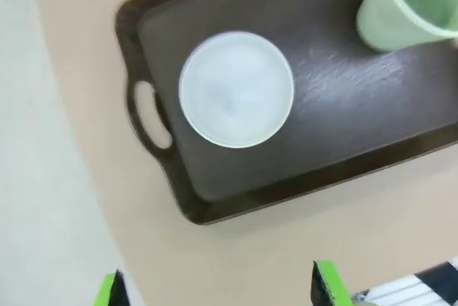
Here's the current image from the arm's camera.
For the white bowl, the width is 5in.
